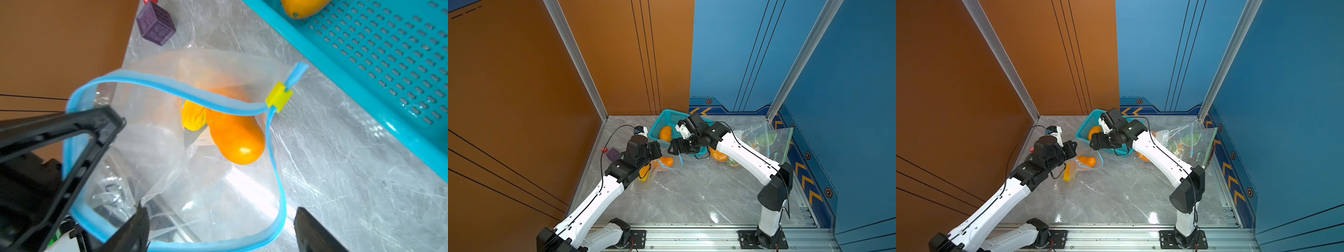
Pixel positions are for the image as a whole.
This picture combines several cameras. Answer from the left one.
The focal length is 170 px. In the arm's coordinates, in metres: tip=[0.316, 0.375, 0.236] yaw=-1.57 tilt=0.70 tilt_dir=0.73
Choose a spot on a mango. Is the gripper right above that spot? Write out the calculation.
Mango: at (234, 137)
Spot straight below the gripper: (288, 156)
Offset right in the image ≈ -0.039 m
Offset up in the image ≈ 0.033 m
Image right, in the arm's axes = (cos(yaw), sin(yaw)) = (cos(-1.57), sin(-1.57)) = (0.001, -1.000)
Image up, in the arm's axes = (-sin(yaw), cos(yaw)) = (1.000, 0.001)
Move = offset right × image right + offset up × image up = -0.039 × (0.001, -1.000) + 0.033 × (1.000, 0.001) = (0.033, 0.039) m
New position = tip + move = (0.316, 0.375) + (0.033, 0.039) = (0.349, 0.414) m
Length of the move = √(0.033² + 0.039²) = 0.051 m
Lined up (within 0.02 m)? 0.051 ≥ 0.02, so no
